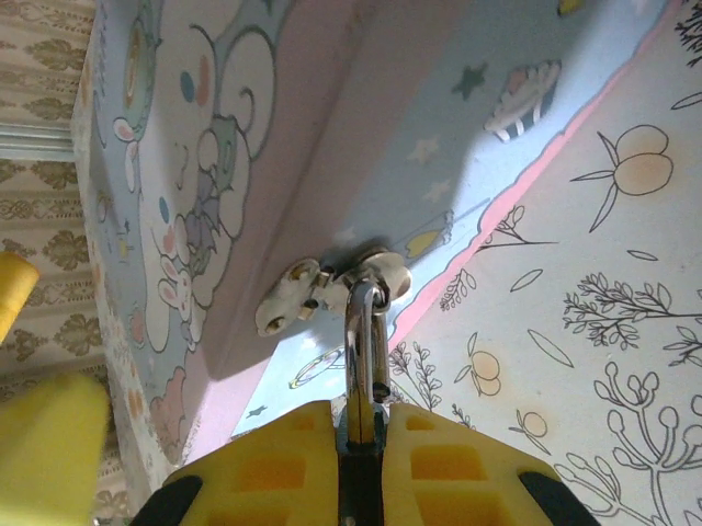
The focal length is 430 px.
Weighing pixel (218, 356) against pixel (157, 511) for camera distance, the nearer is pixel (157, 511).
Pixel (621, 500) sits 10 cm from the camera.
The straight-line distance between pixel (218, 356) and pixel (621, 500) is 10 cm.
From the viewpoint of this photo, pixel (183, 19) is 9 cm away.
